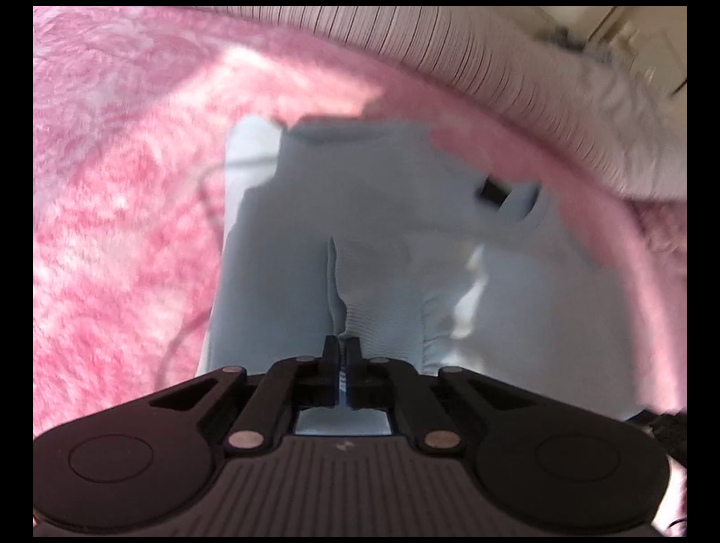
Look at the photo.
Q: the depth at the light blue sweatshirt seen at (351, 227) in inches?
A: 8.4 inches.
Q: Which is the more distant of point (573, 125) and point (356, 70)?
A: Point (573, 125).
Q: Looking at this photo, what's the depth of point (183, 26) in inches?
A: 10.8 inches.
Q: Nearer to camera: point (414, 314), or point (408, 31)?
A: Point (414, 314).
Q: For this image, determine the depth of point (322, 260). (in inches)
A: 7.7 inches.
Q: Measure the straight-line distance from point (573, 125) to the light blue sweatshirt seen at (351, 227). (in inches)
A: 18.9 inches.
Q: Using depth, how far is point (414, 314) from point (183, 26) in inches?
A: 16.0 inches.
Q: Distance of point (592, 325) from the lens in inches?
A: 11.5 inches.
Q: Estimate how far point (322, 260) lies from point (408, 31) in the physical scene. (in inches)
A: 13.7 inches.
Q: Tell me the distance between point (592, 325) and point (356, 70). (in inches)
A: 15.6 inches.
